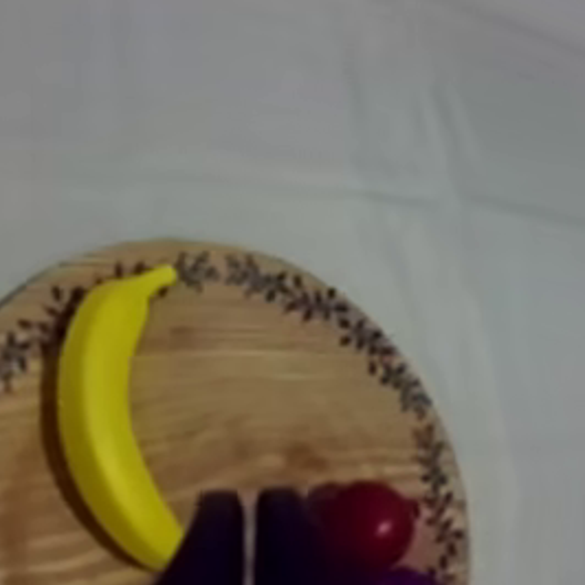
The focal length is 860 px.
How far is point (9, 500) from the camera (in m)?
0.39
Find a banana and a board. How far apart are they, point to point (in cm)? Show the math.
Banana: pixel (102, 410), depth ≈ 38.8 cm
Board: pixel (247, 363), depth ≈ 47.4 cm
Difference in the image plane ≈ 7.1 cm
Depth difference = 47.4 − 38.8 = 8.6 cm
Distance = √(difference in the image plane² + depth difference²) = √(7.1² + 8.6²) = 11.2 cm
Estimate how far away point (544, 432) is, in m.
0.58
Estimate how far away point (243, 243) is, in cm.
50.3
